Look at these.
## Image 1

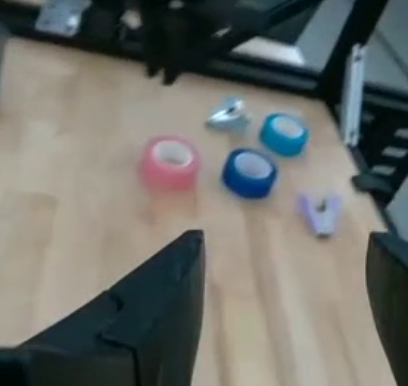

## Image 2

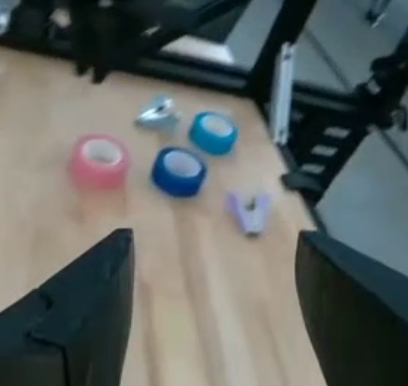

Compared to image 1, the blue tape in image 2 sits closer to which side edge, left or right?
Left
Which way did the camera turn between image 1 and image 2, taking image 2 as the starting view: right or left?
Left
